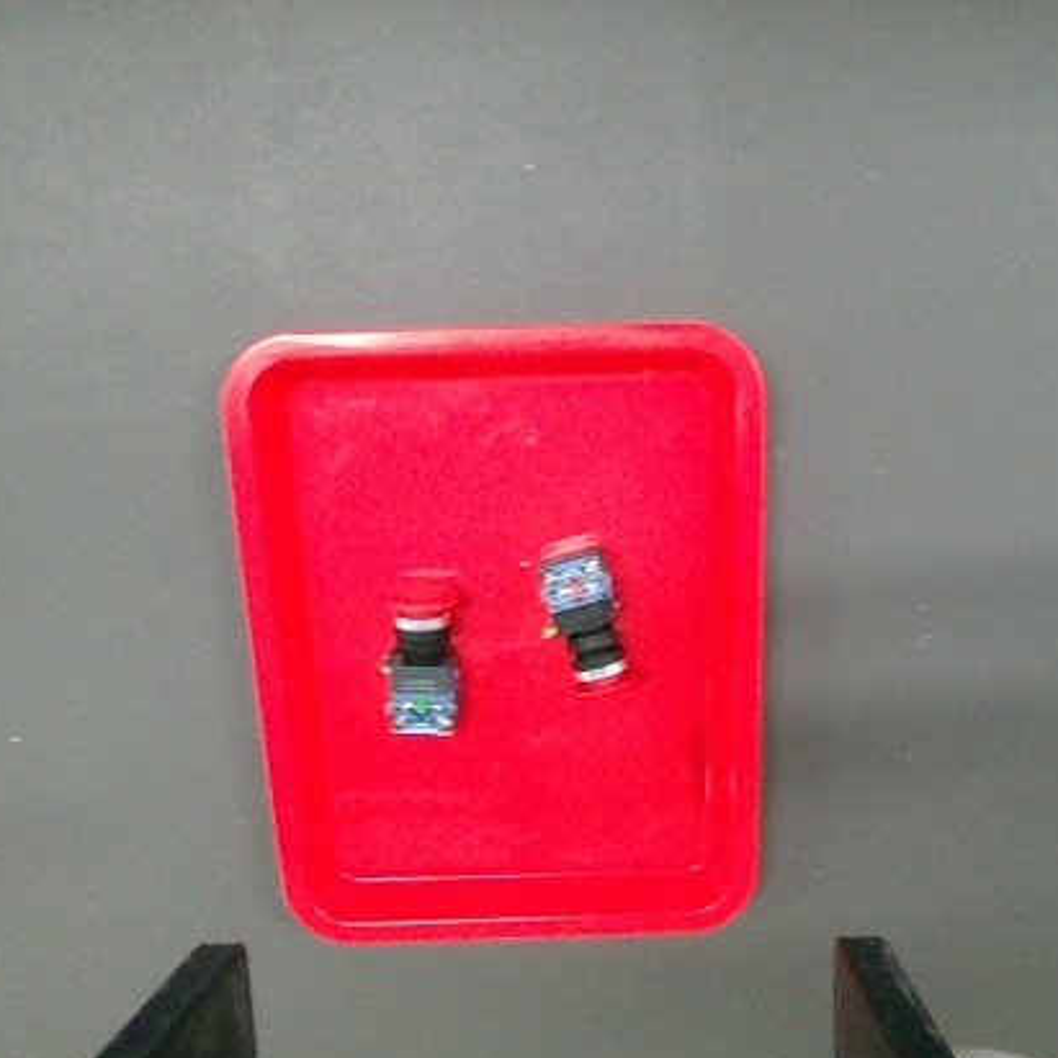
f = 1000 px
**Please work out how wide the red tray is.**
26.6cm

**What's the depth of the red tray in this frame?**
51.5cm

